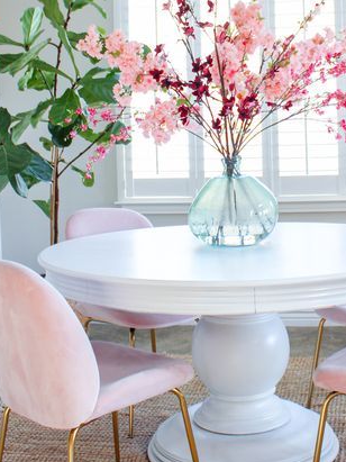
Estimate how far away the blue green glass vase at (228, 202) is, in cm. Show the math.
Endpoints: (259, 180), (207, 244)
Actual size ≈ 26.6 cm
Size in the image = sqrt((259 - 207)^2 + (244 - 180)^2) = 82 px
Focal length ≈ 780 px
Distance from the camera = focal length * actual size / size in the image = 780 * 26.6 / 82 = 253.0 cm
